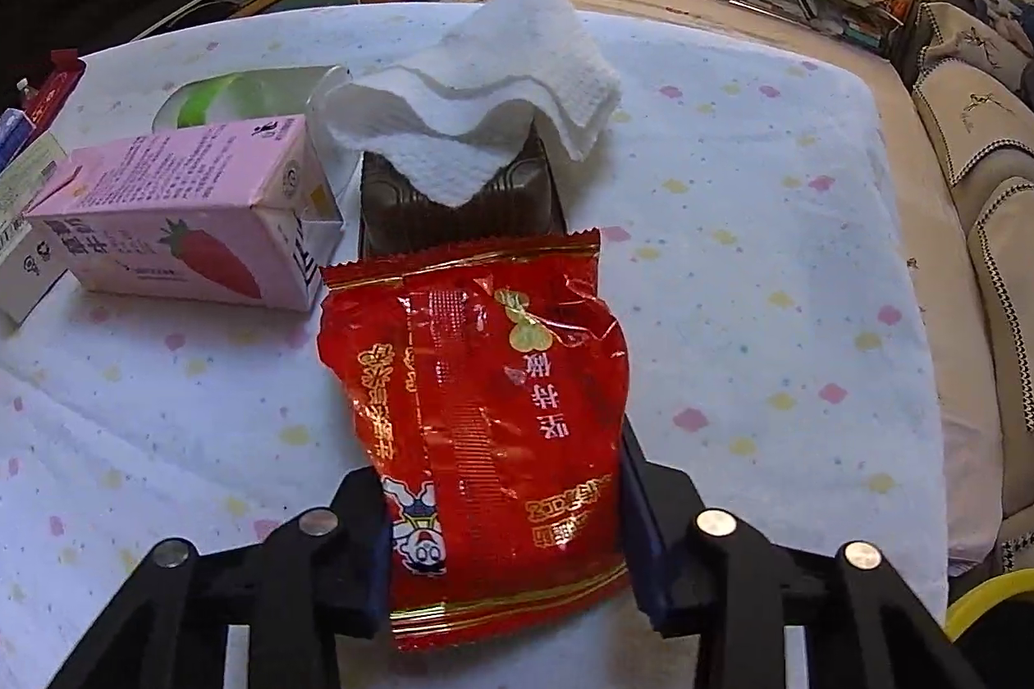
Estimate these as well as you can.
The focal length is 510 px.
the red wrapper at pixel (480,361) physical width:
5.4 centimetres
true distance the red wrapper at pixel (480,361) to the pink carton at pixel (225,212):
7.7 centimetres
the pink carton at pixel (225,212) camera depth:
11.4 centimetres
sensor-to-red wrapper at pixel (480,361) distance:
10.8 centimetres
